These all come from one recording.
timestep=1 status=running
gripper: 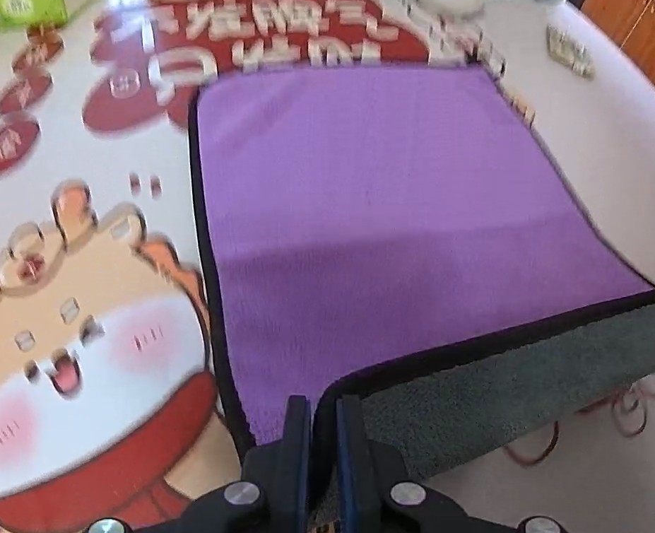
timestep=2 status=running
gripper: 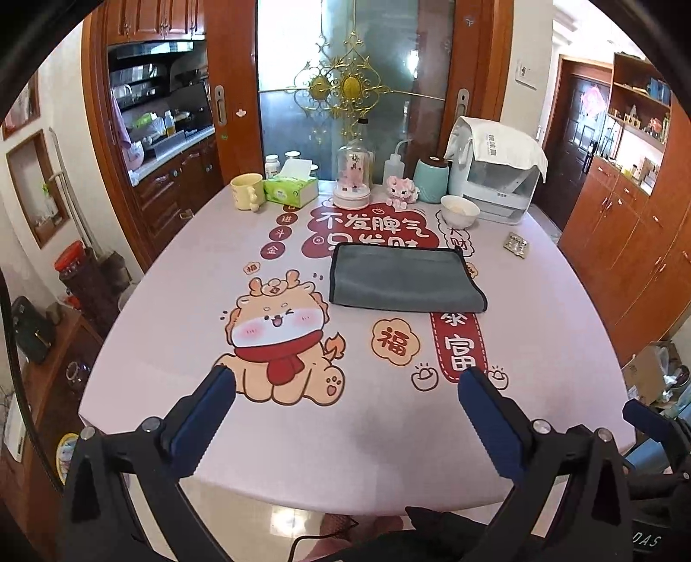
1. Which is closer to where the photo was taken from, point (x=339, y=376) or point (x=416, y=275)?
Point (x=339, y=376).
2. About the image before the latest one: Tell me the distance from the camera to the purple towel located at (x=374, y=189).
281 mm.
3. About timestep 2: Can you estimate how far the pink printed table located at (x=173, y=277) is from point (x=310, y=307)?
335 mm.
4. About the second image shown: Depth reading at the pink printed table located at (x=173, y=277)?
513 mm.
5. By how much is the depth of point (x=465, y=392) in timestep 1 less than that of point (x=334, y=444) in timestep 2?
173 mm.
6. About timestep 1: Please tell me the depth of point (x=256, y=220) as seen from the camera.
254 mm.
